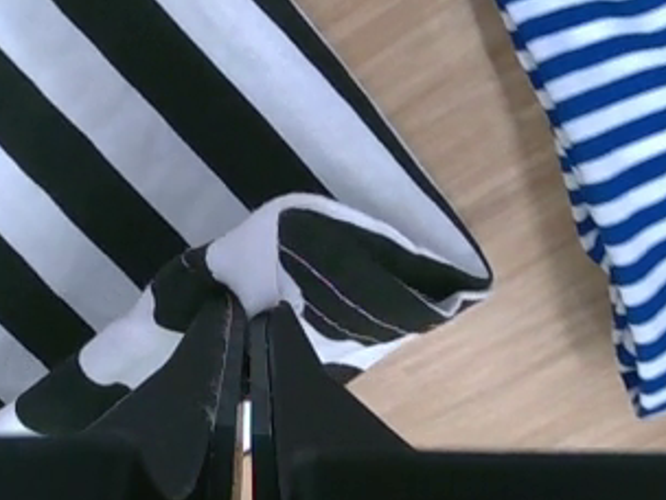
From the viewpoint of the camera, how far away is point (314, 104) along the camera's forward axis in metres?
0.214

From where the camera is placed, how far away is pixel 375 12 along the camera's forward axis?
0.210 metres

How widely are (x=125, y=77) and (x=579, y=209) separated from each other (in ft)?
0.392

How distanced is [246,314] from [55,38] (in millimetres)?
111

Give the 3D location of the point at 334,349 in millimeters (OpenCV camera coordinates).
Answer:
(0, 23, 202)

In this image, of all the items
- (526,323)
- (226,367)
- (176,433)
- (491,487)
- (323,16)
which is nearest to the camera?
(491,487)

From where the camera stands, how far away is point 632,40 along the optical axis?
19.0cm

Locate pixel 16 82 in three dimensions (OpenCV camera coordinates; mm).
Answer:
(-82, -43, 214)

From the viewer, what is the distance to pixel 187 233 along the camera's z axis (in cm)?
22.6

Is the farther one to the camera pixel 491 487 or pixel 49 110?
pixel 49 110

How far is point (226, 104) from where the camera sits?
0.705ft

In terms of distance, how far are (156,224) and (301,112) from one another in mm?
49

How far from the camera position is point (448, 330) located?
0.238 meters

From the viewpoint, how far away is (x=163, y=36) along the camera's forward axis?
0.210 metres

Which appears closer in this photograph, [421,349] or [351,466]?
[351,466]

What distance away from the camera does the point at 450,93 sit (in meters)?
0.216

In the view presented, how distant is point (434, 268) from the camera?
21.4 centimetres

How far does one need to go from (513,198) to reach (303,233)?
6.8 centimetres

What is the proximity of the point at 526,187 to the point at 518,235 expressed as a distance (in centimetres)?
1.3

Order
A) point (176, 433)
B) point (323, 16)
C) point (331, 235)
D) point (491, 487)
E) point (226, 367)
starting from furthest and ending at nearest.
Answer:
1. point (323, 16)
2. point (331, 235)
3. point (226, 367)
4. point (176, 433)
5. point (491, 487)

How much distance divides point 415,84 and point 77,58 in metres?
0.086

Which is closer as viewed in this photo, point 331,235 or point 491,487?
point 491,487

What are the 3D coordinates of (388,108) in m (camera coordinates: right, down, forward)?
(0.014, -0.036, 0.218)
